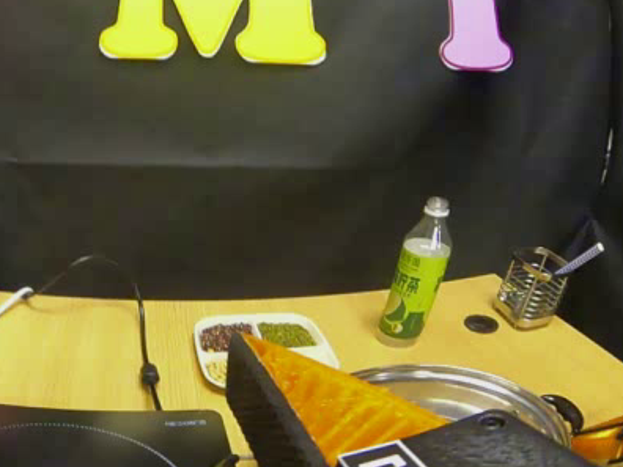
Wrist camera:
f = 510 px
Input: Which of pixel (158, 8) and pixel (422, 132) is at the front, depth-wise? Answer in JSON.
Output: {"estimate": "pixel (158, 8)"}
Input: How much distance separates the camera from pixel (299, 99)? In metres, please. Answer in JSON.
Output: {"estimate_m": 0.713}
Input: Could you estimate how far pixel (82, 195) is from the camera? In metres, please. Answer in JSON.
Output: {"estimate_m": 0.641}
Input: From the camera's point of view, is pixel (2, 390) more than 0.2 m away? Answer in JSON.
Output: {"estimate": true}
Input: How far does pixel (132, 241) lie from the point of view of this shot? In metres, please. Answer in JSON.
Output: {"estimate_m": 0.692}
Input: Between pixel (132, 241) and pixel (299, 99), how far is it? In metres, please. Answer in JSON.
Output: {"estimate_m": 0.336}
